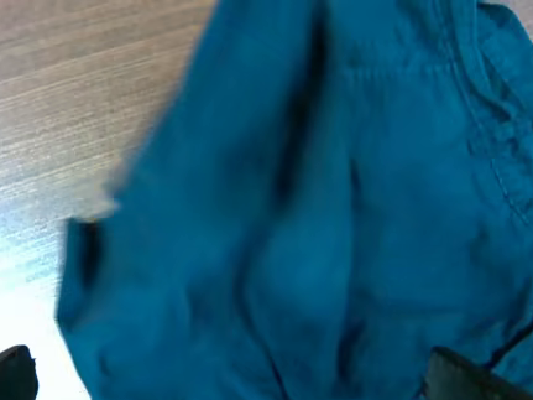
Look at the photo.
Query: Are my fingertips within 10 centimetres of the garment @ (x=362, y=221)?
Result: No.
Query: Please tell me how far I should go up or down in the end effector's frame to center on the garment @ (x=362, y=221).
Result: Down: 4.4 centimetres.
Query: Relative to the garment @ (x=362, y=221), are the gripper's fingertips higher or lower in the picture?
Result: Lower.
